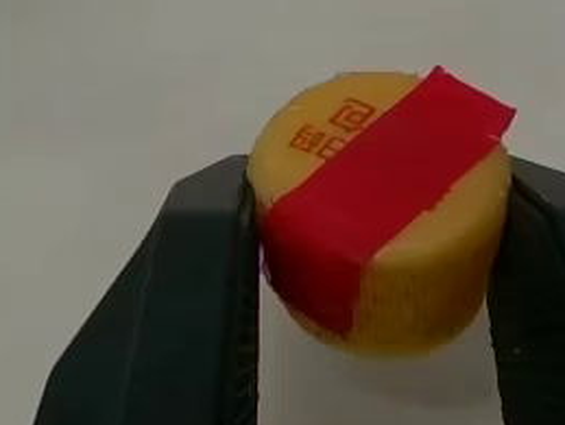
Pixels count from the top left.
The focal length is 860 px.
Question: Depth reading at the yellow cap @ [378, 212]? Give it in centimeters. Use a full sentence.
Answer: The camera sees the yellow cap @ [378, 212] at a depth of 8.1 cm.

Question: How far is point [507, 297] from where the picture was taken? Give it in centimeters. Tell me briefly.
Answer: Measured from the camera, point [507, 297] is 9.0 cm away.

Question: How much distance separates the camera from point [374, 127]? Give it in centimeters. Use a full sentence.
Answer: From the viewpoint of this photo, point [374, 127] is 9.0 cm away.

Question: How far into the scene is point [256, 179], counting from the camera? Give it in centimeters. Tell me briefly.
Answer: Point [256, 179] is at a depth of 9.0 cm.

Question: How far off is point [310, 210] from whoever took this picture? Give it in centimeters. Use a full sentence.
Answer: The distance from the camera to point [310, 210] comes out to 8.2 cm.

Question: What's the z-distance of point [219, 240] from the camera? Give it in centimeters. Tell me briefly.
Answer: The z-distance from the camera to point [219, 240] is 7.8 cm.

